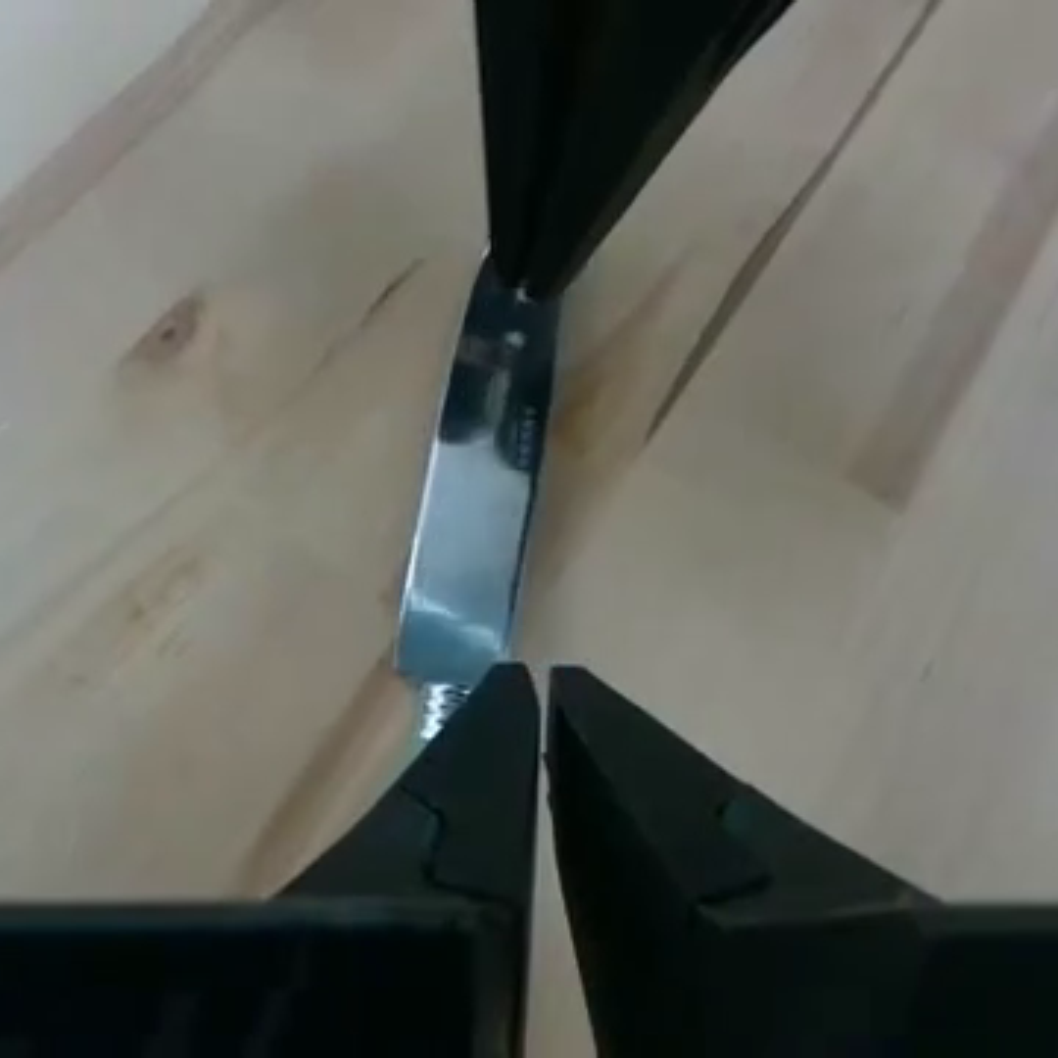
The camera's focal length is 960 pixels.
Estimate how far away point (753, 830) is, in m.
0.067
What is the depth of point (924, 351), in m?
0.178
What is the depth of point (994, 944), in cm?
3.5
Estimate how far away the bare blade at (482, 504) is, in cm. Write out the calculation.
True span ≈ 1.8 cm
Opposite edges: (425, 495), (530, 513)
Span in pixels = √((530 - 425)² + (513 - 495)²) = 107 px
Depth = focal length · true span / span in pixels = 960 · 1.8 / 107 = 16.1 cm
